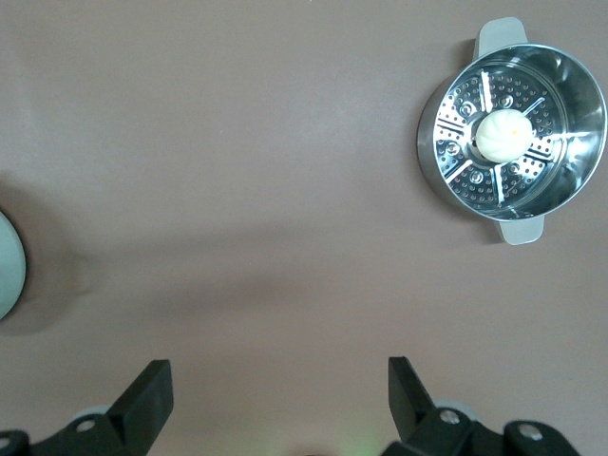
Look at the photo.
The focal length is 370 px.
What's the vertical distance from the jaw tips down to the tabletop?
437 mm

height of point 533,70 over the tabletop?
22 mm

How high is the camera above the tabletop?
589 mm

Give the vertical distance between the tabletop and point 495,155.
29 mm

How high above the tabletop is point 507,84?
0 mm

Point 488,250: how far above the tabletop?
0 mm

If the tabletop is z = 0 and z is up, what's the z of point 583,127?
32 mm

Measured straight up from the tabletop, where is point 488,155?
21 mm

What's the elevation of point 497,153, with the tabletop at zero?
33 mm

